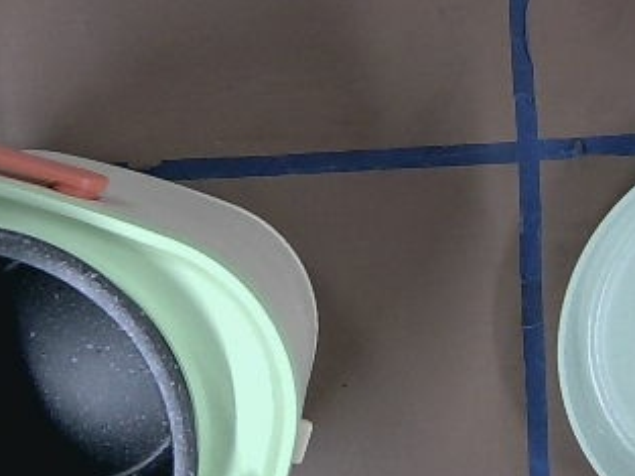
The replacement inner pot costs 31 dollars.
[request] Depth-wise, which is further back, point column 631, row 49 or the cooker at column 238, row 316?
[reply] I think point column 631, row 49.
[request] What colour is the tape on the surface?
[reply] The tape is blue.
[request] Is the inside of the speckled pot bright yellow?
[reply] No, it's dark, nearly black.
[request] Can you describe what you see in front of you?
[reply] I see a brown surface marked with crossing strips of blue tape. On the left is part of a pale green appliance holding a dark speckled pot, with an orange-red object near its upper edge. On the right, part of a pale, rounded item that looks like a plate or lid is in view.
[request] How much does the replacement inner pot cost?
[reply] It costs 31 dollars.
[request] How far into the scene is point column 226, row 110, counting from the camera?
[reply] Looks like 0.448 meters.
